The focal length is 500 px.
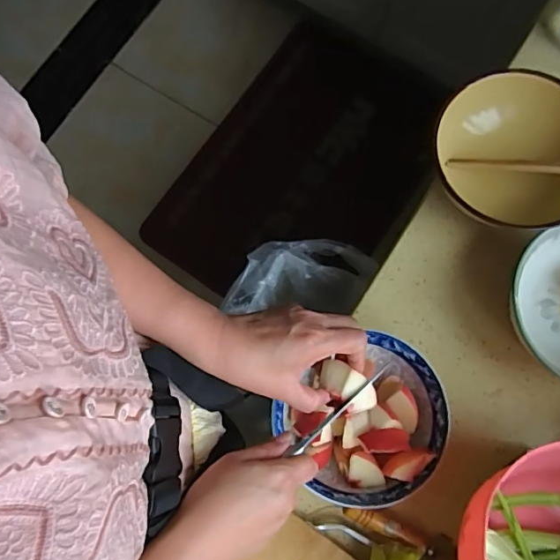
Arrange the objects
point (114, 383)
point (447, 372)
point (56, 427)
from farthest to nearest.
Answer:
point (447, 372) > point (114, 383) > point (56, 427)

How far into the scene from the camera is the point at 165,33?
1614 mm

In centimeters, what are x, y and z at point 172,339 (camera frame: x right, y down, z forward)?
(-8.4, 4.7, 38.2)

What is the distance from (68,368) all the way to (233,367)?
179 millimetres

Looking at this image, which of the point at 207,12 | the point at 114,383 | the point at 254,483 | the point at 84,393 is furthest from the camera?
the point at 207,12

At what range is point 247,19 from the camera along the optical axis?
5.386 ft

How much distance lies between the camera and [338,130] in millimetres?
1517

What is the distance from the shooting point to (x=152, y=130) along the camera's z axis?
1505 millimetres

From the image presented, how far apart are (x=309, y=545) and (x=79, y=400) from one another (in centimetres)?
35.5

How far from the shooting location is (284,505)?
374 millimetres

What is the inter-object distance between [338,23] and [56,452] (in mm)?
1571

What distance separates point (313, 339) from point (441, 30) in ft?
3.962

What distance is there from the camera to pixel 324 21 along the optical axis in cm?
154.3

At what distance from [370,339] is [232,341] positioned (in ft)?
0.612

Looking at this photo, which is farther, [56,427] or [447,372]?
[447,372]

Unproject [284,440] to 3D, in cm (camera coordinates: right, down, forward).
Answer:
(0.3, 13.8, 41.2)

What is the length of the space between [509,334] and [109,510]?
1.597 ft

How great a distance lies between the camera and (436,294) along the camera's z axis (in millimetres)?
587

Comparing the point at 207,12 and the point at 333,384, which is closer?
the point at 333,384

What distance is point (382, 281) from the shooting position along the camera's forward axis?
589 millimetres

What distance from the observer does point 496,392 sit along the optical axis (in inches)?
21.53

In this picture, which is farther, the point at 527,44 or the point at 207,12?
the point at 207,12

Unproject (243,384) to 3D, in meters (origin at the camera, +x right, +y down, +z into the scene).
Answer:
(-0.030, 0.086, 0.396)
